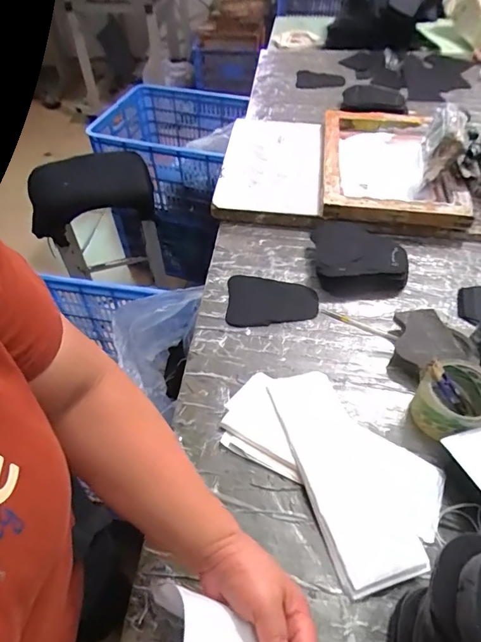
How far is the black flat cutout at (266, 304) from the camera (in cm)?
71.2
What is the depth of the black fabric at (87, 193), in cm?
131.9
